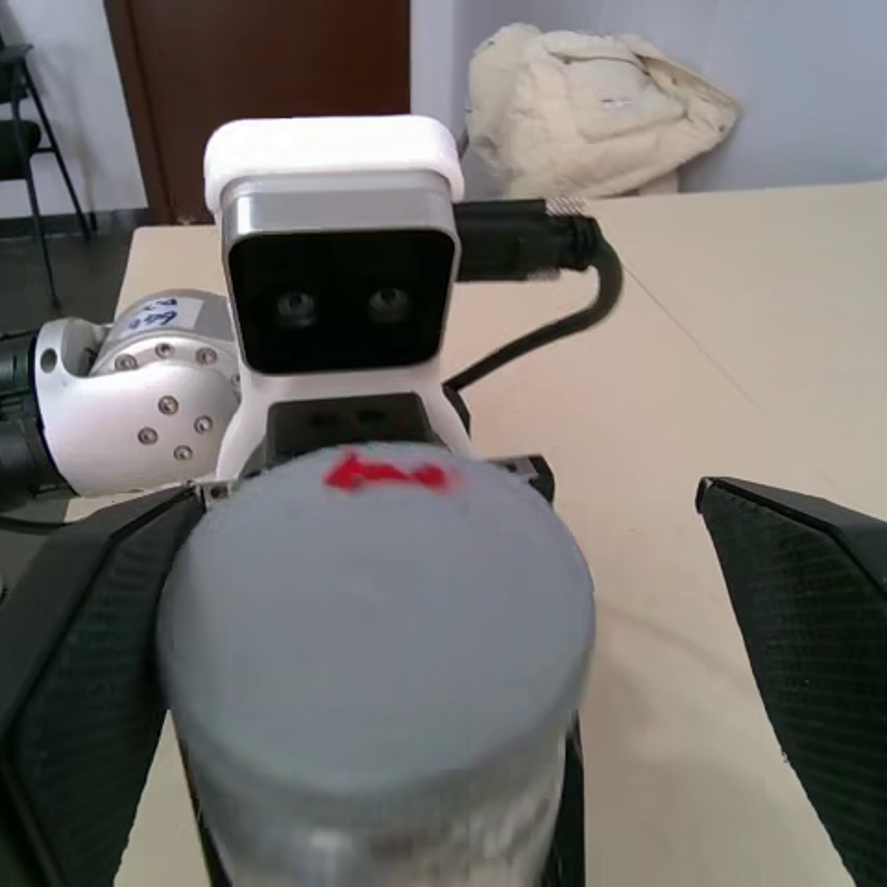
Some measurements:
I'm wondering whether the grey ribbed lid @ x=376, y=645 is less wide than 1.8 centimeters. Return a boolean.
false
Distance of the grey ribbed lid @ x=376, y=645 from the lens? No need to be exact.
7 centimeters
